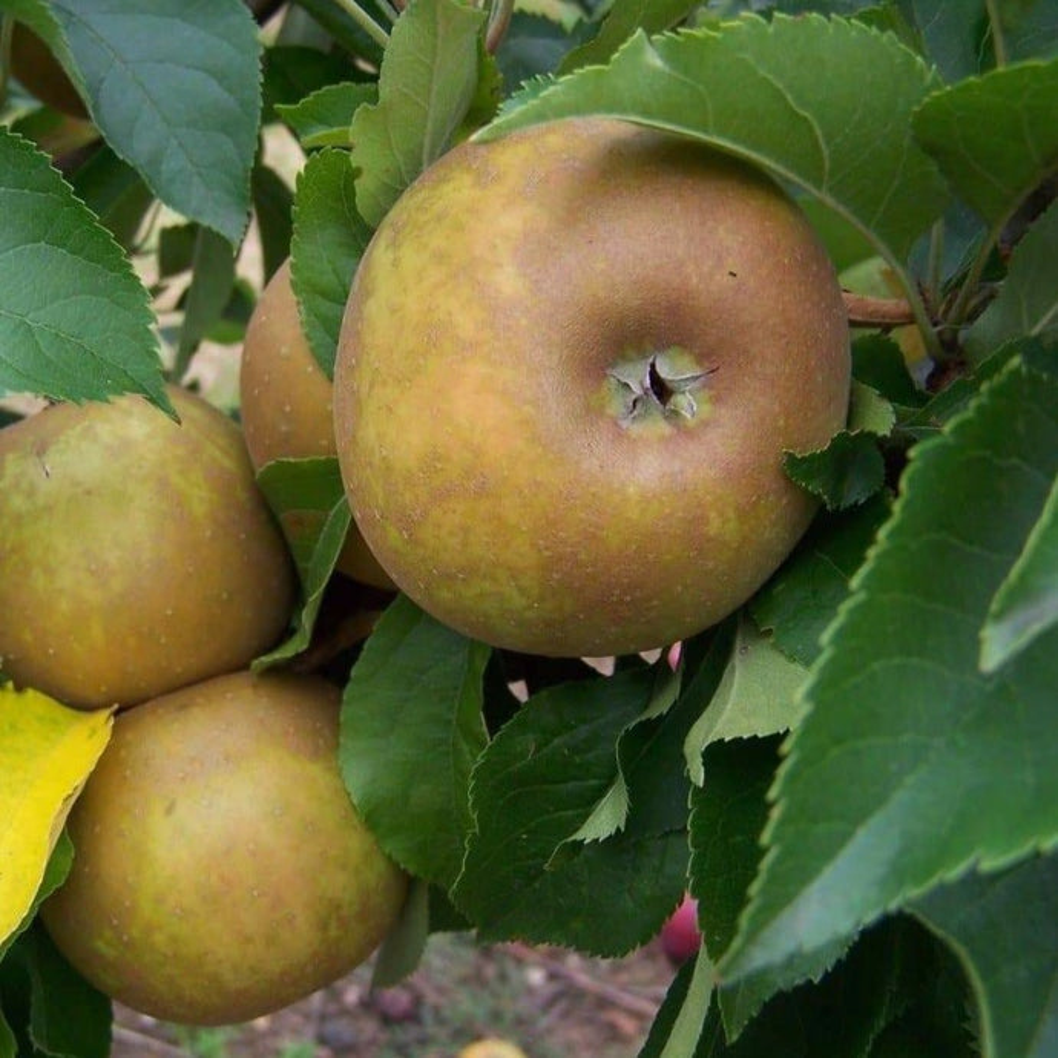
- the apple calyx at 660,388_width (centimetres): 1.4
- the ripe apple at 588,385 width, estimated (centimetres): 8.0
